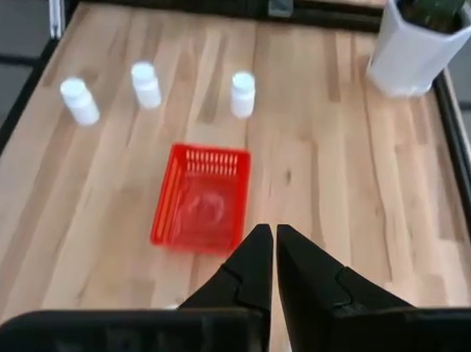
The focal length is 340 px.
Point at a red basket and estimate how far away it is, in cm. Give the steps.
Location: (201, 211)
Opposite edges: (195, 250), (206, 148)
Span in the image = sqrt((206 - 195)^2 + (250 - 148)^2) = 103 px
Real span ≈ 14.7 cm
Distance from the camera = focal length * real span / span in the image = 340 * 14.7 / 103 = 48.5 cm
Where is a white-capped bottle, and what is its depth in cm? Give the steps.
Location: (242, 100)
Opposite edges: (242, 117), (244, 72)
Span in the image = sqrt((244 - 242)^2 + (117 - 72)^2) = 45 px
Real span ≈ 7.8 cm
Distance from the camera = focal length * real span / span in the image = 340 * 7.8 / 45 = 58.9 cm
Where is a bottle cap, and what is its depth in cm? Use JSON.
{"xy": [142, 72], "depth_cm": 53.4}
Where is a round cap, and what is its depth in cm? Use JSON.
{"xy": [242, 78], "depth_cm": 54.1}
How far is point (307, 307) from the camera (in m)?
0.075
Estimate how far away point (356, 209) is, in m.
0.521
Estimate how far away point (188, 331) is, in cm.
3.4
